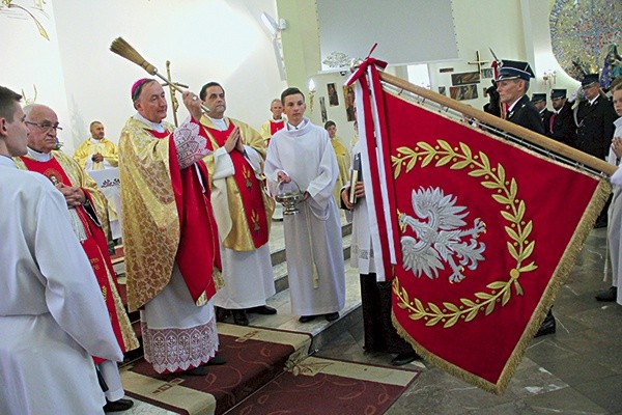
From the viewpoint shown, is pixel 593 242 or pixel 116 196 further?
pixel 593 242

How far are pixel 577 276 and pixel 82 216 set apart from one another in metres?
4.82

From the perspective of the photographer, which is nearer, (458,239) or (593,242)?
(458,239)

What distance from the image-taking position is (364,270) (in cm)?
390

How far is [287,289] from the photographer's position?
557 cm

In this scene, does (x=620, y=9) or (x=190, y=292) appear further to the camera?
(x=620, y=9)

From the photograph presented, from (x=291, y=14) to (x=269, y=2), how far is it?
51 cm

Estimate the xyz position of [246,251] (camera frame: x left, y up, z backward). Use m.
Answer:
(0.55, -0.38, -4.59)

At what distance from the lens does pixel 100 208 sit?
132 inches

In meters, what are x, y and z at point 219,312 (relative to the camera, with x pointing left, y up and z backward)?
(0.83, -0.95, -4.84)

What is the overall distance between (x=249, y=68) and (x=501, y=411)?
7304mm

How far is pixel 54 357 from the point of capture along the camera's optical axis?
6.00 ft

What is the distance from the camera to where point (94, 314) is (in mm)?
1837

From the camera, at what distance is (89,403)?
1.91 metres

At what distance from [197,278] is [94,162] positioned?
5179 millimetres

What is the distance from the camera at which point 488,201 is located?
78.7 inches

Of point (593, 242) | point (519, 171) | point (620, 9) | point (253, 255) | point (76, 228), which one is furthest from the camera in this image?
point (620, 9)

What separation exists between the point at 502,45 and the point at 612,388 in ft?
36.8

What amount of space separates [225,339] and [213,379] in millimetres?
737

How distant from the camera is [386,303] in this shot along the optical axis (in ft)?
12.6

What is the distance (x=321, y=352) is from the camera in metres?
4.29

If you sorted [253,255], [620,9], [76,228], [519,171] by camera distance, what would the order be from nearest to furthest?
[519,171], [76,228], [253,255], [620,9]

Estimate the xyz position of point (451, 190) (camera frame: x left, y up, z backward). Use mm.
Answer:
(-536, 65, -2051)
